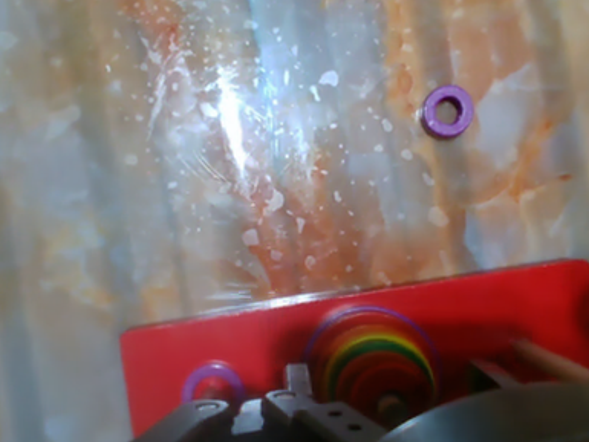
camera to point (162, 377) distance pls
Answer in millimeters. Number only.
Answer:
265
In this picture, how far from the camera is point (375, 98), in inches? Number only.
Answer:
10.8
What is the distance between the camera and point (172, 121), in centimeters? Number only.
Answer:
27.1
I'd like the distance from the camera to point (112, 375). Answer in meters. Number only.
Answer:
0.270
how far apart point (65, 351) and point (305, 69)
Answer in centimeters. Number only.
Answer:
14.6
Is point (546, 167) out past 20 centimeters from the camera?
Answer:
yes
